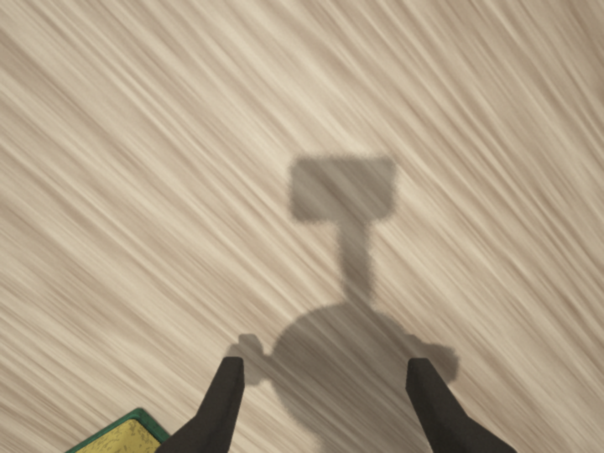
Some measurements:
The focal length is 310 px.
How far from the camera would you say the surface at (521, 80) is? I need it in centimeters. Around 12.3cm.
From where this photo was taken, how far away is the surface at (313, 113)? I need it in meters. Around 0.126m.
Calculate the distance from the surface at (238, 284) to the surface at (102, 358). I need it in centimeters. Around 8.2cm.
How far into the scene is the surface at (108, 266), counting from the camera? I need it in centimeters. Around 14.3cm.
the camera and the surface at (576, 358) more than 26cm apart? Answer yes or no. No.
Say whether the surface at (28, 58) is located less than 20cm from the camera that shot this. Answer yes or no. Yes.
